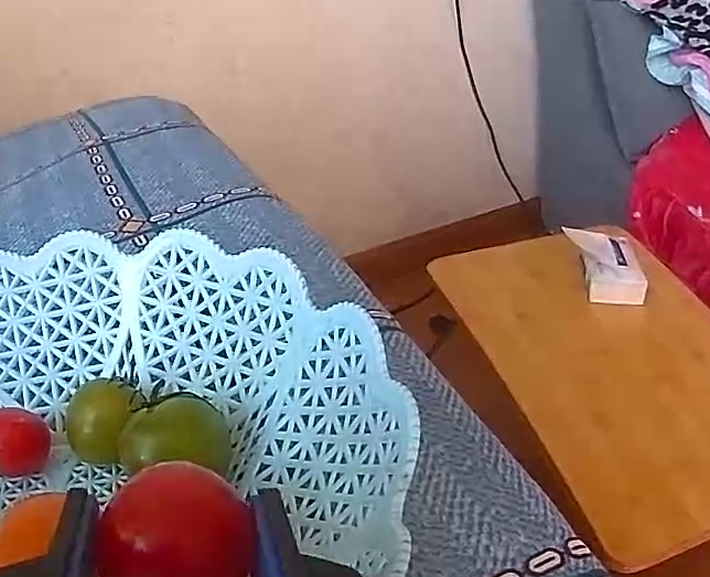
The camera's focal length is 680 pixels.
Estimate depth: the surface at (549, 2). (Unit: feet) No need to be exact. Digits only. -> 4
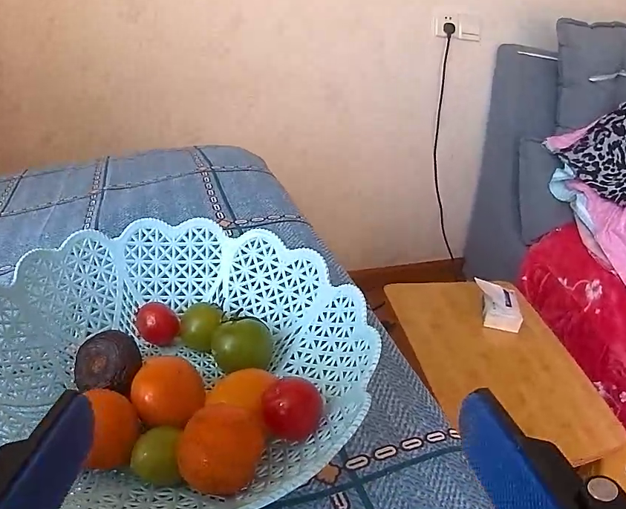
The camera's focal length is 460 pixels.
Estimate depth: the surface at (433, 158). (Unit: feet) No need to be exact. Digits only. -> 5
